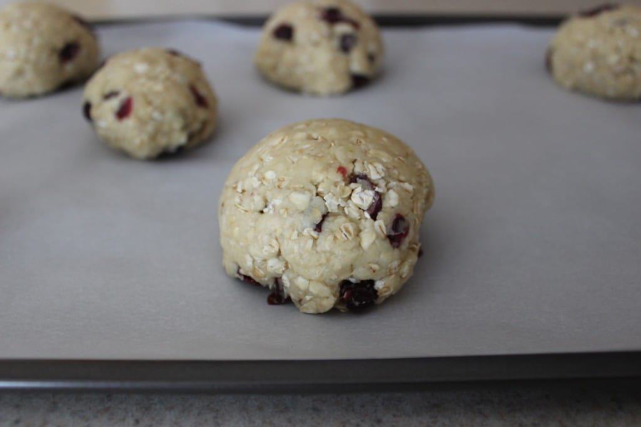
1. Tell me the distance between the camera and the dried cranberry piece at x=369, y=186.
It's roughly 9.7 inches from the lens.
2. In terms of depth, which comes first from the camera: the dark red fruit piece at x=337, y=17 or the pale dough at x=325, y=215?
The pale dough, I think.
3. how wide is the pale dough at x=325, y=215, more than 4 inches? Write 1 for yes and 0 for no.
0
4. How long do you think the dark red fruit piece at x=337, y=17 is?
About 0.6 inches.
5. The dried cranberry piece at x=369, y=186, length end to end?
0.5 inches end to end.
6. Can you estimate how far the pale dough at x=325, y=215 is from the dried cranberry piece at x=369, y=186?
Approximately 0.5 inches.
